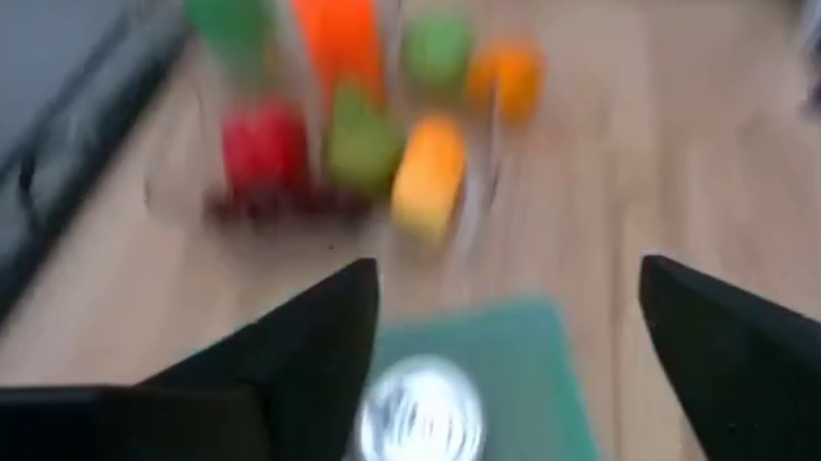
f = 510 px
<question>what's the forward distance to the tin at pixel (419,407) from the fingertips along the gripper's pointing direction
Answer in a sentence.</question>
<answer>It's 0.167 m.</answer>
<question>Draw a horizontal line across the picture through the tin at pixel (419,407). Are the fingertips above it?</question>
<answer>Yes.</answer>
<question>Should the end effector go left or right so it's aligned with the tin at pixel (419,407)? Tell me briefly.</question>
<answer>Left for the tin at pixel (419,407).</answer>
